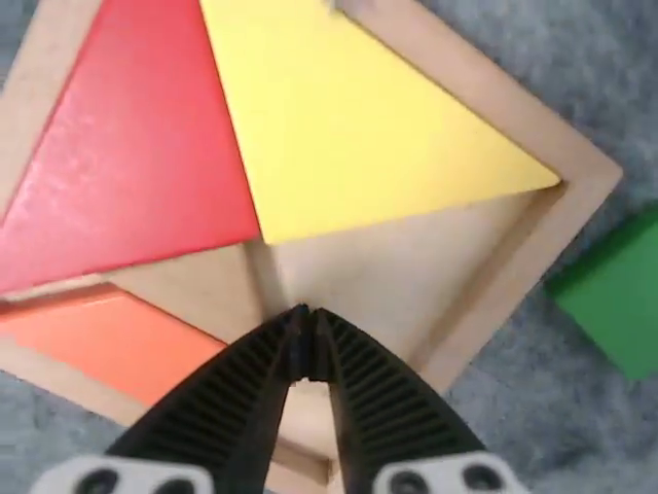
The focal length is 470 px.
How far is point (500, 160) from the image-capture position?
0.107 m

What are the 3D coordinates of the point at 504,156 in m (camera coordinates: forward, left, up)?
(0.107, -0.041, 0.019)

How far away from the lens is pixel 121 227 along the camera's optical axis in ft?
0.355

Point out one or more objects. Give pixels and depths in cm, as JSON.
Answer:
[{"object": "square wooden tray", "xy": [411, 279], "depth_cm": 12.3}]

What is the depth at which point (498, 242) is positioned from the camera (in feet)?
0.391

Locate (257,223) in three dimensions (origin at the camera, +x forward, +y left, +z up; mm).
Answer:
(109, 15, 4)

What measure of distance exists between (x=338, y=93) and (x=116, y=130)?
0.159ft

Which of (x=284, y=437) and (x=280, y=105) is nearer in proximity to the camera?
(x=280, y=105)

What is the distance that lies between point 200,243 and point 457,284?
66mm

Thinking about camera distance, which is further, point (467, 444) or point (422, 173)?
point (422, 173)

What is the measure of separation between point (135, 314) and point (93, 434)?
0.046 meters

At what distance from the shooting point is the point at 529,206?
116 millimetres

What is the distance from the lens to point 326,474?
0.138 meters

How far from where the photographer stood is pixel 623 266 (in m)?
0.117

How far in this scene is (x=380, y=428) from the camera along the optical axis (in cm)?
8.6

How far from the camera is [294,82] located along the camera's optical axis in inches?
3.89

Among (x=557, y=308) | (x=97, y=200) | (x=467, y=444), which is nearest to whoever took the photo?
(x=467, y=444)

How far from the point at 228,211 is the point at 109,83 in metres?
0.036
